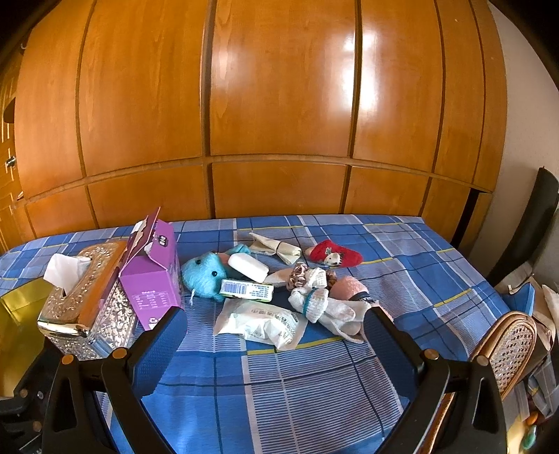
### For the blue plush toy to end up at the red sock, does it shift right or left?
right

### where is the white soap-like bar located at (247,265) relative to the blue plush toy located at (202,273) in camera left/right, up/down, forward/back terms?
right by 6.8 cm; up by 1.3 cm; back by 0.2 cm

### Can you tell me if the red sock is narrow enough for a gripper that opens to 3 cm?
no

